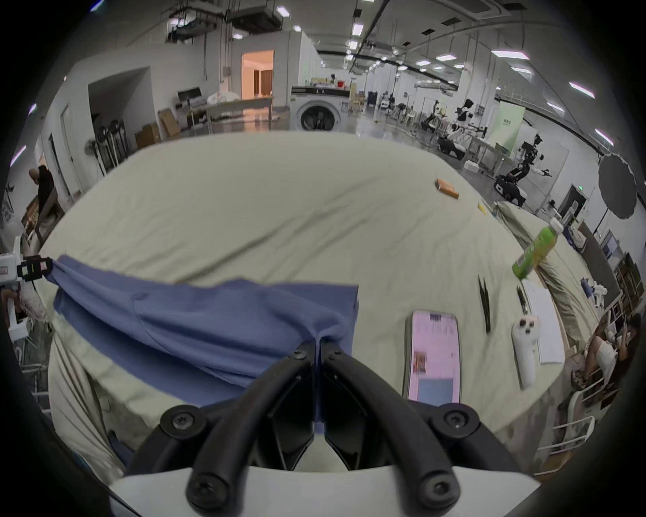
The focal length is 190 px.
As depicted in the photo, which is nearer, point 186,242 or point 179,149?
point 186,242

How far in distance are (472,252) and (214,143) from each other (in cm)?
107.5

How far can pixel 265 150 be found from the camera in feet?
2.005

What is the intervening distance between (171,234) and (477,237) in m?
0.706

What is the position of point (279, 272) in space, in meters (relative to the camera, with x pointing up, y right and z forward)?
(-0.020, -0.064, 0.274)

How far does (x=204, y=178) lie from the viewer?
454 millimetres

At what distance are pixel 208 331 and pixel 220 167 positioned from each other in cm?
55.7

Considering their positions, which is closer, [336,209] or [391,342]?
[391,342]

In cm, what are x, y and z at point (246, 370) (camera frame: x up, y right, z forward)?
(-8.8, -6.0, 12.7)

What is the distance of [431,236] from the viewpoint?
357 millimetres

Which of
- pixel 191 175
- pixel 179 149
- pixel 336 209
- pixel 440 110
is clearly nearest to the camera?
pixel 336 209

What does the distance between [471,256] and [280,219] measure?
40.6cm

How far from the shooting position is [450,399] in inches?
6.07

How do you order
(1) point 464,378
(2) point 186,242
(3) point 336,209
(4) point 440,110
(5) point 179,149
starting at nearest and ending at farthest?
(1) point 464,378 < (2) point 186,242 < (3) point 336,209 < (5) point 179,149 < (4) point 440,110

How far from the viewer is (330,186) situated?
44.4cm

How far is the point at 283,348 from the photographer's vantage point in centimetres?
13.6

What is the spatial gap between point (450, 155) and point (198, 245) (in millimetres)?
5123

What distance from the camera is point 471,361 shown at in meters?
0.192

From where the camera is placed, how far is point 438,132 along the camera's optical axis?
17.020 ft

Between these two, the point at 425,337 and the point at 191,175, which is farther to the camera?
the point at 191,175

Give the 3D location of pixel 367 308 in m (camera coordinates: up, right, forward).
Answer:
(-0.067, 0.059, 0.246)

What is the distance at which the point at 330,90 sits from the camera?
138.0 centimetres

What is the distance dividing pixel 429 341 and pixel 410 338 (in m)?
0.027
